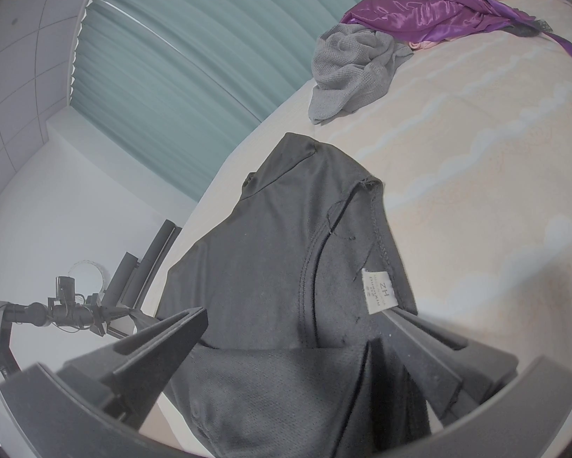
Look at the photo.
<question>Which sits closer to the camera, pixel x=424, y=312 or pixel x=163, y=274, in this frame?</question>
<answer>pixel x=424, y=312</answer>
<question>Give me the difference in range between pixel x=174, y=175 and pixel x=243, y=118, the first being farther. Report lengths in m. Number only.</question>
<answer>0.7</answer>
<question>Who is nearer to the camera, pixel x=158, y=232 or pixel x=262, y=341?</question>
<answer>pixel x=262, y=341</answer>
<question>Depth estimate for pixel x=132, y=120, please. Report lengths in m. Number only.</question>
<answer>1.5</answer>
